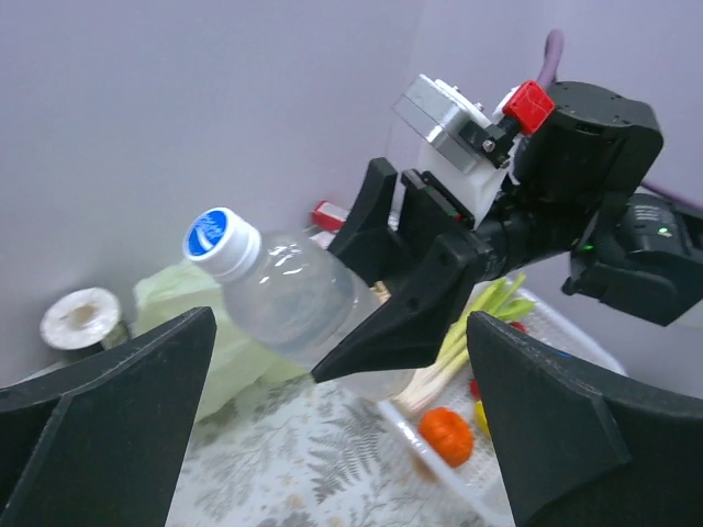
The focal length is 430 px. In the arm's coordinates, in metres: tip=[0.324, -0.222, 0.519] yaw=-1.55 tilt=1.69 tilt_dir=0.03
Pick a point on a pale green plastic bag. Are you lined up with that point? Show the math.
Pale green plastic bag: pixel (179, 288)
Where the gripper would land if lowered straight down: below the image
Error right in the image ~ -0.146 m
Error up in the image ~ 0.227 m
Image right, in the arm's axes = (cos(yaw), sin(yaw)) = (cos(-1.55), sin(-1.55)) = (0.021, -1.000)
Image up, in the arm's axes = (-sin(yaw), cos(yaw)) = (1.000, 0.021)
Move = error right * image right + error up * image up = -0.146 * (0.021, -1.000) + 0.227 * (1.000, 0.021) = (0.224, 0.151) m
Target = tip + move = (0.324, -0.222) + (0.224, 0.151) = (0.548, -0.071) m
Length of the move = sqrt(0.224**2 + 0.151**2) = 0.270 m
Lined up (within 0.02 m)? 0.270 >= 0.02, so no
